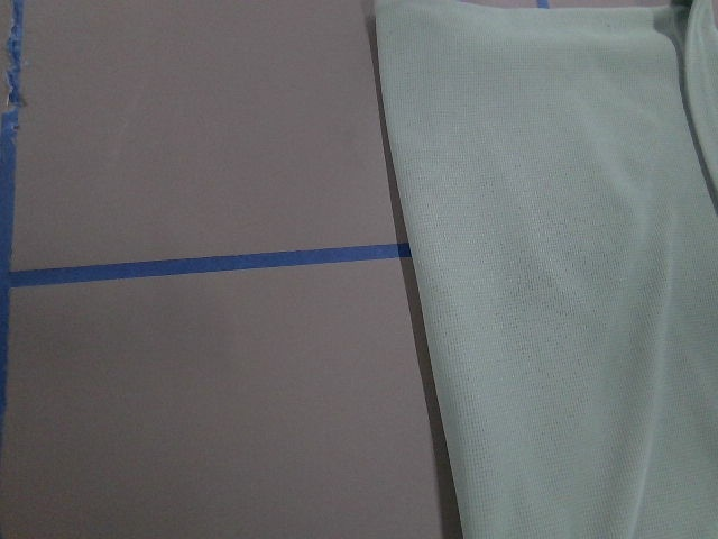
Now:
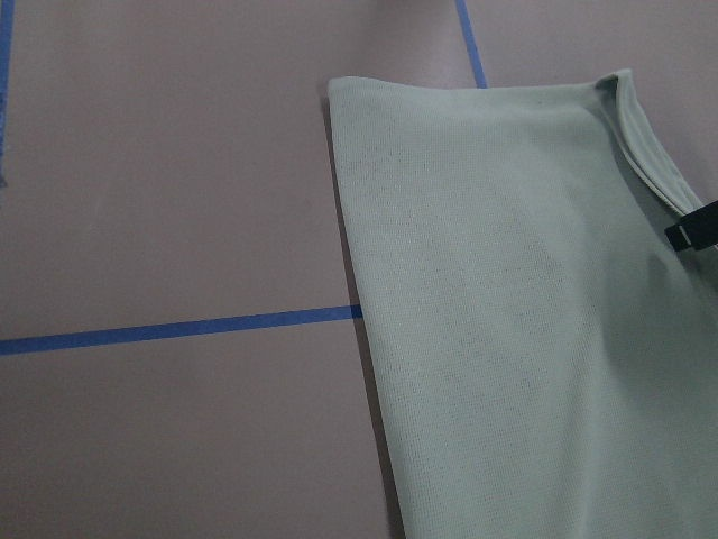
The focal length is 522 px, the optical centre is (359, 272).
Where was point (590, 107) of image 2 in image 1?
[663, 30]
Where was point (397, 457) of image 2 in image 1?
[448, 405]
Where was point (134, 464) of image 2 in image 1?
[170, 404]
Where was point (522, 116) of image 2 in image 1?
[588, 39]
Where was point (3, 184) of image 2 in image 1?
[22, 103]
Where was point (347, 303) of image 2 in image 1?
[393, 241]
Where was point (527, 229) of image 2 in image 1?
[592, 164]
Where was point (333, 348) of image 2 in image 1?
[380, 288]
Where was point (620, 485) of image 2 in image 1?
[685, 441]
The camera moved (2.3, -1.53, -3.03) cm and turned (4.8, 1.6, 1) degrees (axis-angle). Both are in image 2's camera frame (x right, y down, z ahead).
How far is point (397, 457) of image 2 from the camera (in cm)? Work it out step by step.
Match in image 1: (448, 405)
Lens distortion: small
Corrected for the turn = (448, 405) rotated by (-4.8, -1.6, -1) degrees = (438, 450)
Parallax in x = 438 - 397 = 41 px
Pixels from centre = 438 - 359 = 79 px
Depth = (focal length × move right - pixels from centre × move ahead) / parallax = (522 × 2.3 - 79 × (-3.03)) / 41 = (1200.6 - (-239.37)) / 41 = 1439.97 / 41 = 35.1 cm
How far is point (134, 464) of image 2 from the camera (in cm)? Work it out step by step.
Match in image 1: (170, 404)
Lens distortion: small
Corrected for the turn = (170, 404) rotated by (-4.8, -1.6, -1) degrees = (151, 457)
Parallax in x = 151 - 134 = 17 px
Pixels from centre = 151 - 359 = -208 px
Depth = (focal length × move right - pixels from centre × move ahead) / parallax = (522 × 2.3 - (-208) × (-3.03)) / 17 = (1200.6 - 630.24) / 17 = 570.36 / 17 = 33.6 cm
